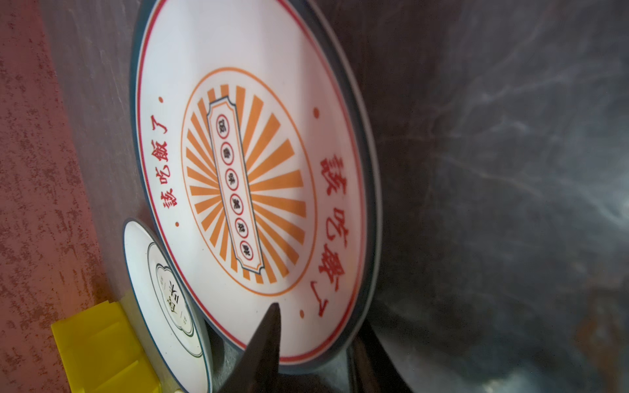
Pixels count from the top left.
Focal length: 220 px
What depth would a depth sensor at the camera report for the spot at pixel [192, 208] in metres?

0.150

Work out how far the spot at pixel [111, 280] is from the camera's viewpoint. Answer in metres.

0.492

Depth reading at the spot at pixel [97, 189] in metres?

0.363

